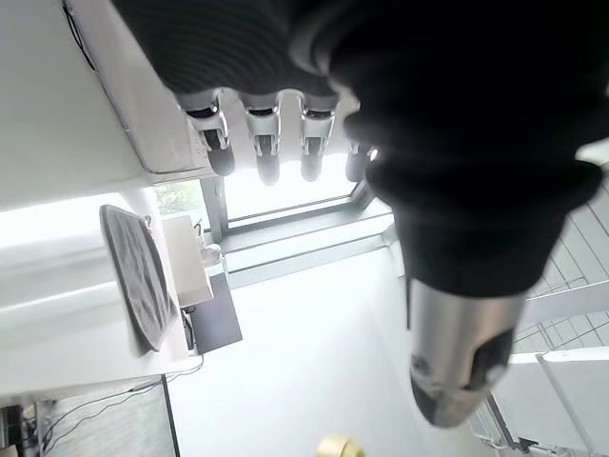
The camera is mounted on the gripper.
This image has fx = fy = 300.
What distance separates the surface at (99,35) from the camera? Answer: approximately 49.7 centimeters
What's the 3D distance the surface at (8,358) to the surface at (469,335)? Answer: approximately 23.4 centimeters
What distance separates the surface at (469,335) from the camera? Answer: approximately 6.0 centimeters
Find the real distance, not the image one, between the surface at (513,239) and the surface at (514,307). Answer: approximately 1.7 centimeters
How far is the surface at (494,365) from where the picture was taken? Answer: approximately 6.5 centimeters
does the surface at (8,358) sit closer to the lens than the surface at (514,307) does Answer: no
